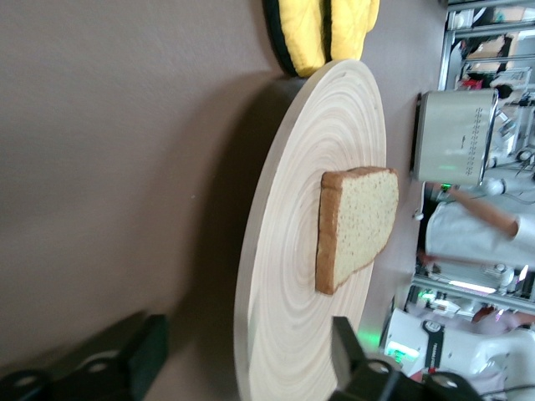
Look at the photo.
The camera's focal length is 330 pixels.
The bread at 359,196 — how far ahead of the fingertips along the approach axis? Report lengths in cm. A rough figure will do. 15 centimeters.
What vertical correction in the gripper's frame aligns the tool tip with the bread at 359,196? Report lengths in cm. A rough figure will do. 6 centimeters up.
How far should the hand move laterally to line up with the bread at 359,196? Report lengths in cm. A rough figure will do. 10 centimeters right.
